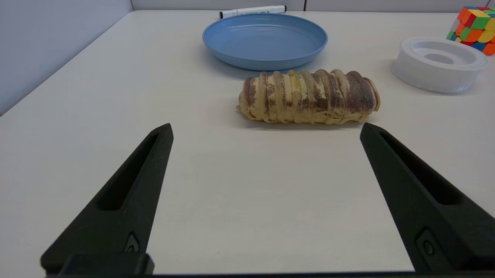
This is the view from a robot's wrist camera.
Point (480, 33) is 3.3 cm above the table.
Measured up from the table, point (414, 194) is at 10.4 cm.
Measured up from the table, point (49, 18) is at 6.1 cm.
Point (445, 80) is 1.8 cm above the table.
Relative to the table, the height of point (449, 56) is 2.4 cm.
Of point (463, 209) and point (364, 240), point (364, 240) is lower.
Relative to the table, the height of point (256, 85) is 3.6 cm.
